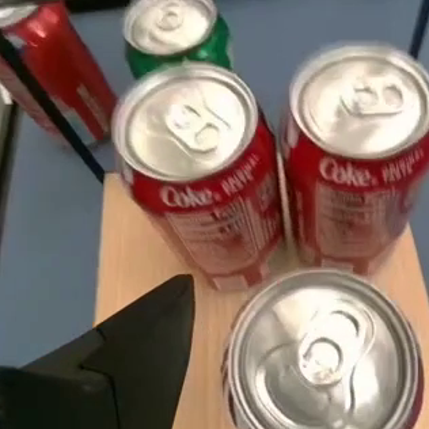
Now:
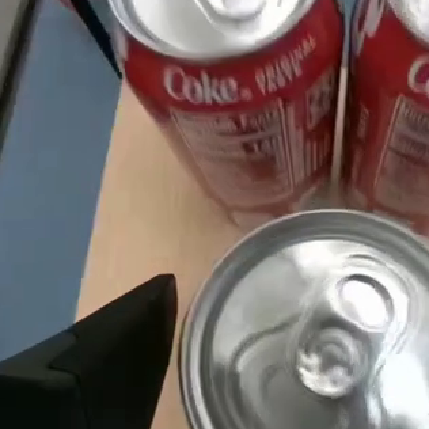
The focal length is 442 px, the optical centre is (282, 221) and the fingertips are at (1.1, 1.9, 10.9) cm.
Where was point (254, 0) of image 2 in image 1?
[215, 138]
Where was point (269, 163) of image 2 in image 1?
[238, 238]
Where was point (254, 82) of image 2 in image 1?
[222, 188]
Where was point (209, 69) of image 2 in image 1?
[191, 185]
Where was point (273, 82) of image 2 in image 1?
[234, 186]
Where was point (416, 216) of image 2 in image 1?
[354, 259]
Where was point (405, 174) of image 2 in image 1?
[336, 231]
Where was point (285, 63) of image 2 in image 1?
[240, 173]
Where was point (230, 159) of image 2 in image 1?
[210, 240]
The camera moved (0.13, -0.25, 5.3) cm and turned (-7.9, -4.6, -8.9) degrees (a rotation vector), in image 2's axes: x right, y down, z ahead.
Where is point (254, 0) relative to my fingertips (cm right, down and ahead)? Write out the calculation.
In image 1: (215, 138)
Lens distortion: small
With the camera's turn undone = (215, 138) rotated by (7.9, 4.6, 8.9) degrees = (268, 67)
Disparity in y = 67 - 0 = 67 px
Pixels from centre = 67 - 221 = -154 px
Depth = (focal length * move down - pixels from centre * move ahead) / disparity = (442 * (-0.25) - (-154) * 5.3) / 67 = (-110.5 - (-816.2)) / 67 = 705.7 / 67 = 10.5 cm
Right of the camera = (x - centre x) * depth / focal length = (254 - 282) * 10.5 / 442 = -0.7 cm
Down from the camera = (y - centre y) * depth / focal length = (0 - 221) * 10.5 / 442 = -5.2 cm
Offset = (right, down, depth) - fingertips = (-0.7, -5.2, 10.5) - (1.1, 1.9, 10.9) = (-1.8, -7.1, -0.4) cm
Between the fingers? no
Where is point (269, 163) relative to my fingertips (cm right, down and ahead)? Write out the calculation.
In image 1: (238, 238)
Lens distortion: small
With the camera's turn undone = (238, 238) rotated by (7.9, 4.6, 8.9) degrees = (276, 173)
Disparity in y = 173 - 163 = 10 px
Pixels from centre = 173 - 221 = -48 px
Depth = (focal length * move down - pixels from centre * move ahead) / disparity = (442 * (-0.25) - (-48) * 5.3) / 10 = (-110.5 - (-254.4)) / 10 = 143.9 / 10 = 14.4 cm
Right of the camera = (x - centre x) * depth / focal length = (269 - 282) * 14.4 / 442 = -0.4 cm
Down from the camera = (y - centre y) * depth / focal length = (163 - 221) * 14.4 / 442 = -1.9 cm
Offset = (right, down, depth) - fingertips = (-0.4, -1.9, 14.4) - (1.1, 1.9, 10.9) = (-1.5, -3.8, 3.5) cm
Between the fingers? no
